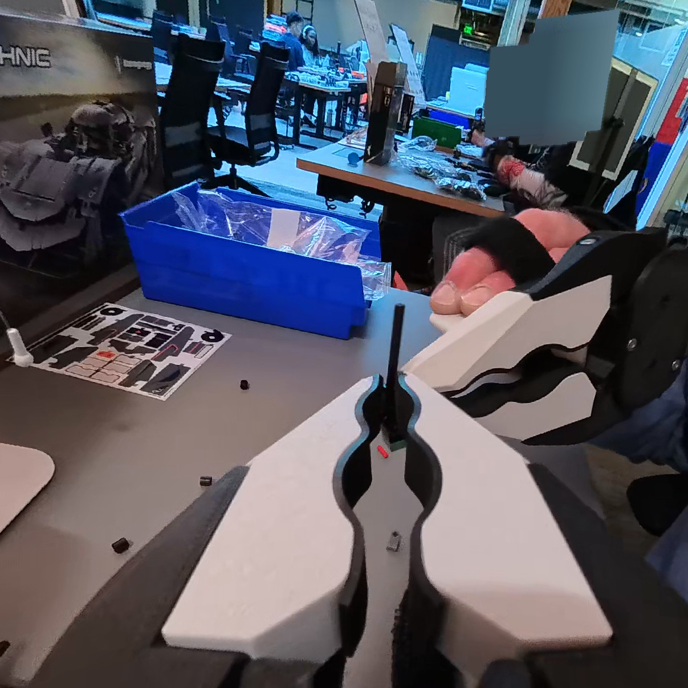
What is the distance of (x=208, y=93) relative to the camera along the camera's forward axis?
2550 millimetres

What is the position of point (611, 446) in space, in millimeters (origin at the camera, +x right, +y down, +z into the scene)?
(265, 102, 416)

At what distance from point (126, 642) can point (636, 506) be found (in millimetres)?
476

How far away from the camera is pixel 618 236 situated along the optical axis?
6.84 inches

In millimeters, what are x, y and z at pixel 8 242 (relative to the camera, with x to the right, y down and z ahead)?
(-322, -89, 514)

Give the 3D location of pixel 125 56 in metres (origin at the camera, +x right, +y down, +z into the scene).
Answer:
(-0.255, -0.333, 0.659)

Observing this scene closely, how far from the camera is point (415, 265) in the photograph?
80.02 inches

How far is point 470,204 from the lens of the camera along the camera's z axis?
1.686 m

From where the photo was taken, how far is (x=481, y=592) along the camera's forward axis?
62 millimetres

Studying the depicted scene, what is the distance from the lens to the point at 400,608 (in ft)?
0.923

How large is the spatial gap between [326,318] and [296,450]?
0.505m

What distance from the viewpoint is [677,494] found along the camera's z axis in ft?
1.317

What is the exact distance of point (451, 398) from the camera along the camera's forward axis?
0.580 feet

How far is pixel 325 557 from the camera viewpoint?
7.1 cm

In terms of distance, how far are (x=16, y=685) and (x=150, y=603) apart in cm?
26.0
